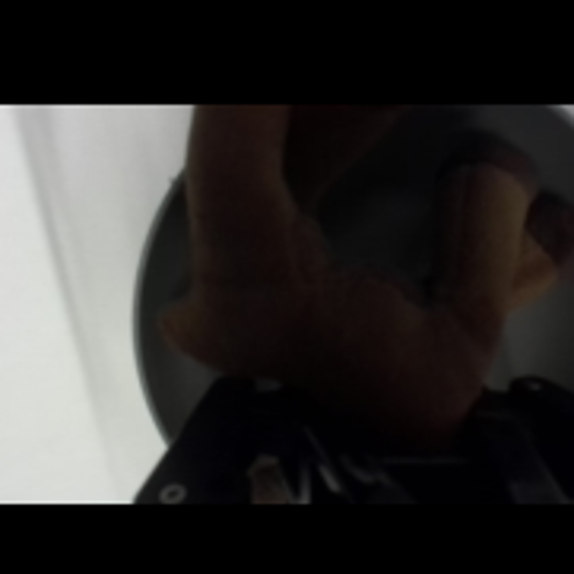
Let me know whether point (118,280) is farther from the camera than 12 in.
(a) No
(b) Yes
a
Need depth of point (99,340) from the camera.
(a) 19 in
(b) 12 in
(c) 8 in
c
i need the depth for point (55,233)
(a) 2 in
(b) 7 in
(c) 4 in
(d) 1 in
b
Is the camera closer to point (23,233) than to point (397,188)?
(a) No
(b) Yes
a
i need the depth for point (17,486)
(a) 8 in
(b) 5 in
a
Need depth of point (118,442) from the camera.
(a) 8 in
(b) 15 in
a
